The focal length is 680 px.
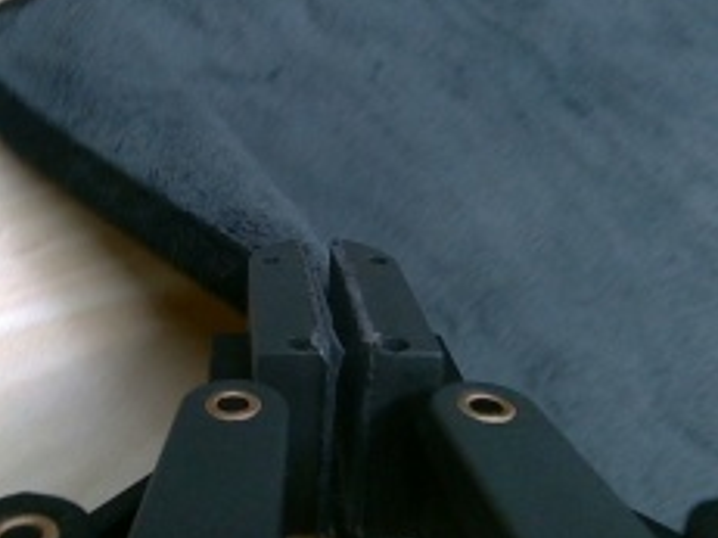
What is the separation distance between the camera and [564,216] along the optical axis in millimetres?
210

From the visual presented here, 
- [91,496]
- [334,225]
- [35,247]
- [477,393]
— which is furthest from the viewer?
[334,225]

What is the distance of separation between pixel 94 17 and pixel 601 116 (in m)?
0.172

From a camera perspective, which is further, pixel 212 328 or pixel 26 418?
pixel 212 328

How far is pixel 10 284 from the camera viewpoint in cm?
12.9

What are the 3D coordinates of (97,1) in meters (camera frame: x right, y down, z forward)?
(-0.073, -0.075, 0.178)

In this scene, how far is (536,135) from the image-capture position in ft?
0.742

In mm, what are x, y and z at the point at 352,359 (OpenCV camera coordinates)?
(-1, 11, 86)

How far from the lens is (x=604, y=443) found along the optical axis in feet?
0.548

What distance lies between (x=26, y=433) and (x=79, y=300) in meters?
0.030

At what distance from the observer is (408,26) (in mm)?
234

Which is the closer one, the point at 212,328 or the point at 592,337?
the point at 212,328

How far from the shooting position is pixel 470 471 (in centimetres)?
6.4

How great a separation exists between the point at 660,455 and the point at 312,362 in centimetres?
12.6

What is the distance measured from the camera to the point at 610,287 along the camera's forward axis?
0.201 metres

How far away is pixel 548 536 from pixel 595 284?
0.502 ft

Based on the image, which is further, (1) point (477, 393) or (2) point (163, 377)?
(2) point (163, 377)

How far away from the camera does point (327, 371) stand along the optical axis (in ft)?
0.265

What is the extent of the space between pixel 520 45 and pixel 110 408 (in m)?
0.198

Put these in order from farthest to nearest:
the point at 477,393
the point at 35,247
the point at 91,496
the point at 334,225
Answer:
the point at 334,225 > the point at 35,247 > the point at 91,496 > the point at 477,393

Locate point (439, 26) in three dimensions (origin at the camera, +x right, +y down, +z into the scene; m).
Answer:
(0.028, -0.085, 0.241)

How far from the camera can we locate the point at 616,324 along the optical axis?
194 mm

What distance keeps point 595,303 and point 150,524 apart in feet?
0.538
